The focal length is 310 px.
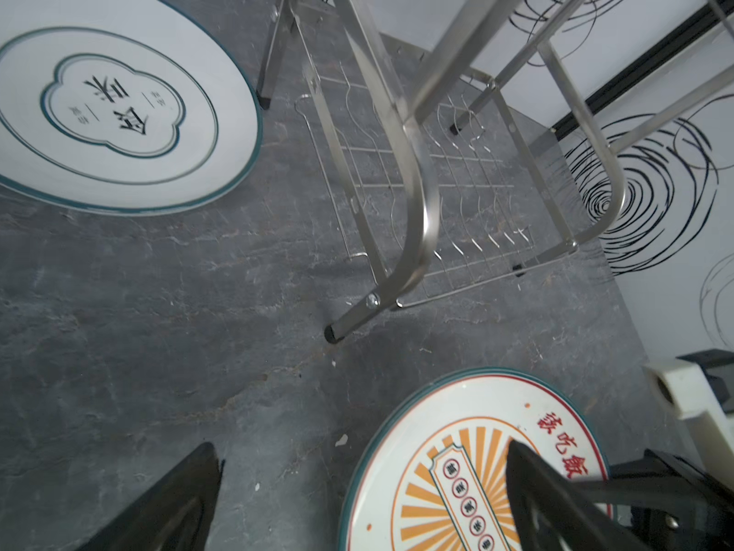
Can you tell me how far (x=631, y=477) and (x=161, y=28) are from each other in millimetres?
495

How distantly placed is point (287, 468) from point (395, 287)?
140 millimetres

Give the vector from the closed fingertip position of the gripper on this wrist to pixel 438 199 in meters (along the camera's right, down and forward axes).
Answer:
(0.036, -0.087, 0.057)

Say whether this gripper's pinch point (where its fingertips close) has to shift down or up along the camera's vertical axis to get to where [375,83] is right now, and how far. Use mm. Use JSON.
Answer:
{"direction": "up", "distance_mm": 145}

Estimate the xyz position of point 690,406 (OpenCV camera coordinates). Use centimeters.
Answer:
(20.6, 7.7, 19.6)

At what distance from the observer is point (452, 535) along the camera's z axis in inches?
8.10

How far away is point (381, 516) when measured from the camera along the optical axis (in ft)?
0.598

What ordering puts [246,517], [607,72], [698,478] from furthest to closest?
[607,72] → [698,478] → [246,517]

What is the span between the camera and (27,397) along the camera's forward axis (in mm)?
159

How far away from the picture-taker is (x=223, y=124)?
267 millimetres

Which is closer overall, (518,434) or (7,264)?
(7,264)

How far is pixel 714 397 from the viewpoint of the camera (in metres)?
0.191

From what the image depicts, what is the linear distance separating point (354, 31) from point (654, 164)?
753 millimetres

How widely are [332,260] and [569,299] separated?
0.415 metres

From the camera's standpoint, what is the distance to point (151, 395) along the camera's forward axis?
185 mm

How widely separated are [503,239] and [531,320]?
115 mm

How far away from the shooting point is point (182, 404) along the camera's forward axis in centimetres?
19.1

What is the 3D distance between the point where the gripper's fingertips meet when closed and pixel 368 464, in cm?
10.3

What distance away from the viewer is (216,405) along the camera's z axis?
0.200 meters

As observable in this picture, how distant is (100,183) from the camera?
8.01 inches

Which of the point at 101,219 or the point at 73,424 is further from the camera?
the point at 101,219

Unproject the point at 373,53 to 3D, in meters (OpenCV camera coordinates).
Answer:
(0.003, -0.108, 0.161)

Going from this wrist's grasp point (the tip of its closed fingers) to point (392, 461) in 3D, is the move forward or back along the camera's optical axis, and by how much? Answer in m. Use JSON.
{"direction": "forward", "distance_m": 0.096}

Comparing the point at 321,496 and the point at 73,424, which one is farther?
the point at 321,496

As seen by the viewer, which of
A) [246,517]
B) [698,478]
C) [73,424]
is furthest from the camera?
[698,478]

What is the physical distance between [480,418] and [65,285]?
0.902ft

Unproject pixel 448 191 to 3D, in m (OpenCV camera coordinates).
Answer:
(0.113, -0.107, 0.426)
